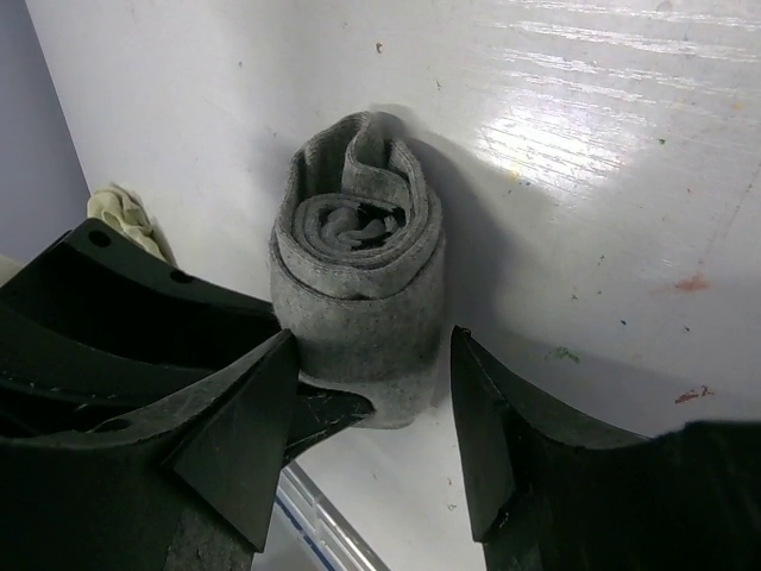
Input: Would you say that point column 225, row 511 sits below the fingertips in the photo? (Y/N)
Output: Y.
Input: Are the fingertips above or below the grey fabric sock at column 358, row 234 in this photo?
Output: The fingertips appear below the grey fabric sock at column 358, row 234 in the photo.
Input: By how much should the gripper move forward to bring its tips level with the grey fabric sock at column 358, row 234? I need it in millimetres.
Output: Something like 16 mm.
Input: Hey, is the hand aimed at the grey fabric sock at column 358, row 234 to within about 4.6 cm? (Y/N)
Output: Y.
